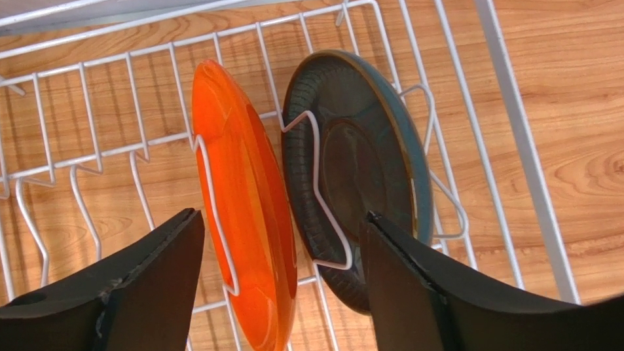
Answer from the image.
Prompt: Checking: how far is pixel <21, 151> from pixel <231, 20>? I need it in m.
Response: 0.174 meters

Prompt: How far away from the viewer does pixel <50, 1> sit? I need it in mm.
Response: 261 millimeters

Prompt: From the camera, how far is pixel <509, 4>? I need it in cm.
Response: 32.0 centimeters

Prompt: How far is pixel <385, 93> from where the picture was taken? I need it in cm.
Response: 17.7 centimeters

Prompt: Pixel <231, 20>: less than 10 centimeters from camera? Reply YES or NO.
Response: NO

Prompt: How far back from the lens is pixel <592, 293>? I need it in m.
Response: 0.313 meters

